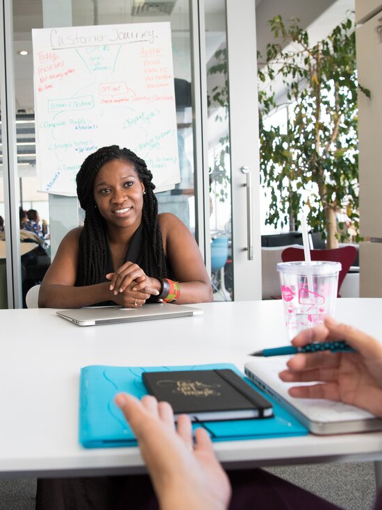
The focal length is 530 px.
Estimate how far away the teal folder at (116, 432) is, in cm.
65.3
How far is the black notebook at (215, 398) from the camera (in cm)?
71.1
